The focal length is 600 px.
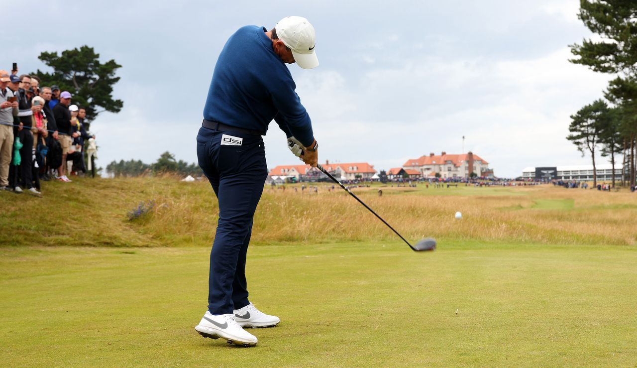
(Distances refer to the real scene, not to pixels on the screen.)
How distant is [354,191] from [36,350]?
59.0 m

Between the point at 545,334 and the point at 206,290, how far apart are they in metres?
3.32

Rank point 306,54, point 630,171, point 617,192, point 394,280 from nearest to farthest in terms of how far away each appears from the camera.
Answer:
point 306,54
point 394,280
point 617,192
point 630,171

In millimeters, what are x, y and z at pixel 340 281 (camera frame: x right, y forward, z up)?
(213, 5738, -931)

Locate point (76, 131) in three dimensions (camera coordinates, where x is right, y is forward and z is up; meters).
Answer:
(-6.88, 17.03, 1.49)

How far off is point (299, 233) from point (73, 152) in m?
7.40

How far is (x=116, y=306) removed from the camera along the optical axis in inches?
182

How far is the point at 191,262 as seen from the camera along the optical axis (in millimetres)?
9508

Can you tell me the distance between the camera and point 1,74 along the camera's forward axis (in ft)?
38.0

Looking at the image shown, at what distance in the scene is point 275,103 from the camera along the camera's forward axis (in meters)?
3.37

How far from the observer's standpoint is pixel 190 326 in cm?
371

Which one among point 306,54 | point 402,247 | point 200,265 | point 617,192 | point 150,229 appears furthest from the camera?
point 617,192

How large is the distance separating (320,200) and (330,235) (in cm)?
444

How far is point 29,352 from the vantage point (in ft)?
9.84

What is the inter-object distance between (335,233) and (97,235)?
5.92 m

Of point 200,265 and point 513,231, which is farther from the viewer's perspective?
point 513,231

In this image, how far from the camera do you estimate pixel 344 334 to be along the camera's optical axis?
3279mm

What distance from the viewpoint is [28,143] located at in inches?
522

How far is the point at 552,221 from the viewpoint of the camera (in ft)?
73.0

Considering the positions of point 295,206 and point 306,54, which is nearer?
point 306,54

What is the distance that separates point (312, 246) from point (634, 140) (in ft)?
243

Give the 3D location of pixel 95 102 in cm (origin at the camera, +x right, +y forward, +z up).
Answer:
(-1773, 4759, 646)

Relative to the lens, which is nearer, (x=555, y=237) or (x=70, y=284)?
(x=70, y=284)
